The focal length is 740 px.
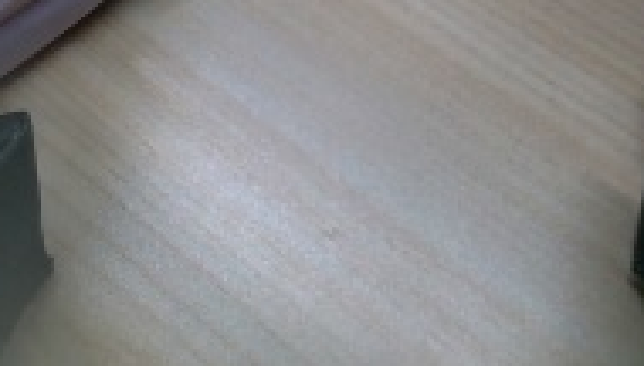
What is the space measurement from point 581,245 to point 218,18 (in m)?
0.064

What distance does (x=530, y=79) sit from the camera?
4.50 inches

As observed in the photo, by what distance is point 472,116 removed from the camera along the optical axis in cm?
11.1

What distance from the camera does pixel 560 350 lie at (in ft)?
0.324

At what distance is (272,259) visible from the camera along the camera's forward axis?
0.102m

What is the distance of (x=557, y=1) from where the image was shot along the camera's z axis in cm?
12.0

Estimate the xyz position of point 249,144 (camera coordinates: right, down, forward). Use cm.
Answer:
(-1.1, -0.6, 10.8)

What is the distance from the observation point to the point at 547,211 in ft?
0.348

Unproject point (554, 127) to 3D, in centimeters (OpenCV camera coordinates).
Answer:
(3.4, -0.9, 11.1)

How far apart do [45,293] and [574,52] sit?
8.6cm

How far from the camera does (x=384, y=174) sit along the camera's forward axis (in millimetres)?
107

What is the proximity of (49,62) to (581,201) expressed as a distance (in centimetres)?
8.2

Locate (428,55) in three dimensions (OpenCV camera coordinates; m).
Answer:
(0.017, -0.020, 0.115)

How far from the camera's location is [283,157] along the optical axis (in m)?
0.107

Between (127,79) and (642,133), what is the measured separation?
78 millimetres

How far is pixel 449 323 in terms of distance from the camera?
0.099 m

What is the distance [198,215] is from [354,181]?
0.023m

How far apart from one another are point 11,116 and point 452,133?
0.201 feet
